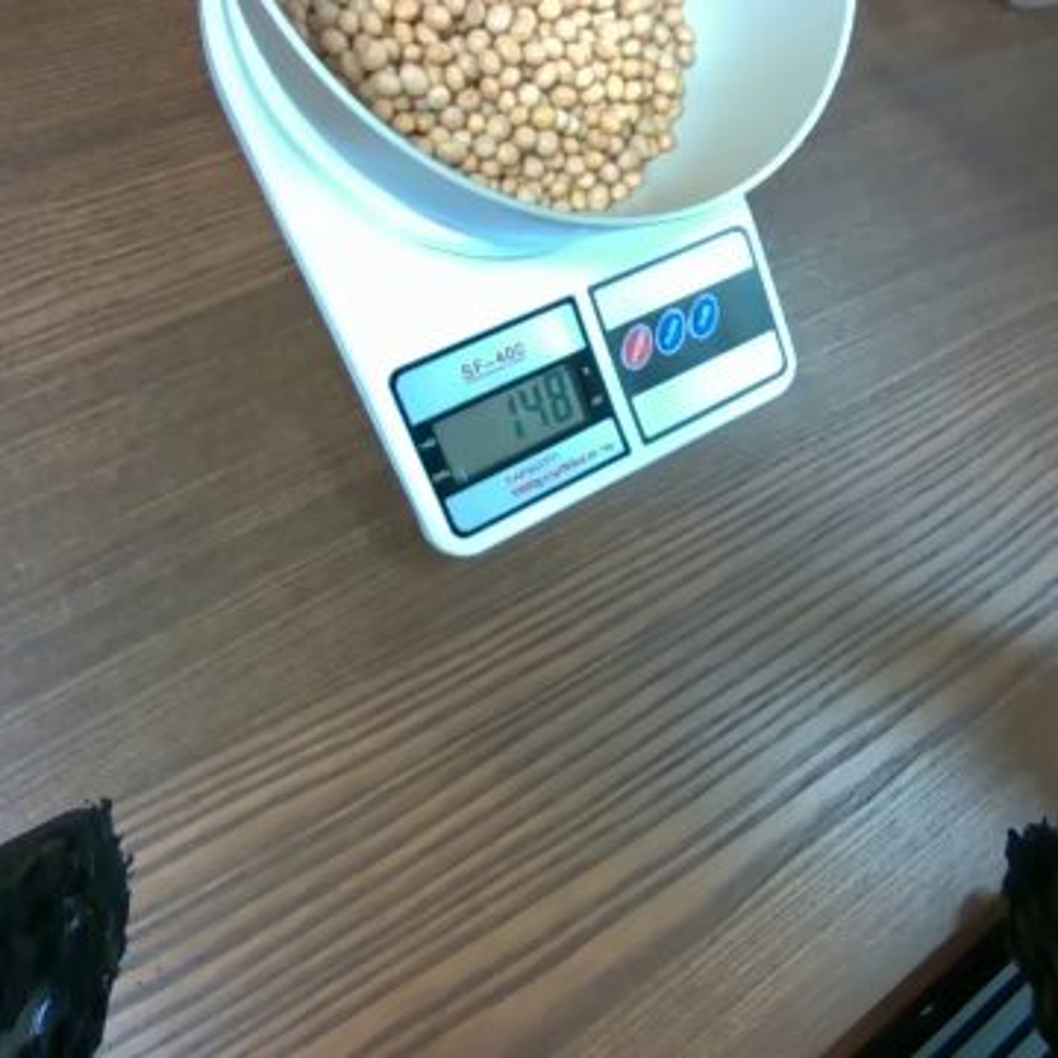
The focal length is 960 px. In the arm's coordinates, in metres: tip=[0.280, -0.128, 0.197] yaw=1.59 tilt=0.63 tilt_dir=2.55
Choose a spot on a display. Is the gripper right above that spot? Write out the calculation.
Display: pixel (509, 404)
Spot straight below the gripper: (319, 669)
Offset right in the picture ≈ 0.054 m
Offset up in the picture ≈ 0.083 m
Picture right, in the arm's axes = (cos(yaw), sin(yaw)) = (cos(1.59), sin(1.59)) = (-0.019, 1.000)
Picture up, in the arm's axes = (-sin(yaw), cos(yaw)) = (-1.000, -0.019)
Move = offset right * picture right + offset up * picture up = 0.054 * (-0.019, 1.000) + 0.083 * (-1.000, -0.019) = (-0.084, 0.052) m
Target = tip + move = (0.280, -0.128) + (-0.084, 0.052) = (0.196, -0.076) m
Length of the move = sqrt((-0.084)^2 + 0.052^2) = 0.099 m
Lined up (within 0.02 m)? 0.099 >= 0.02, so no
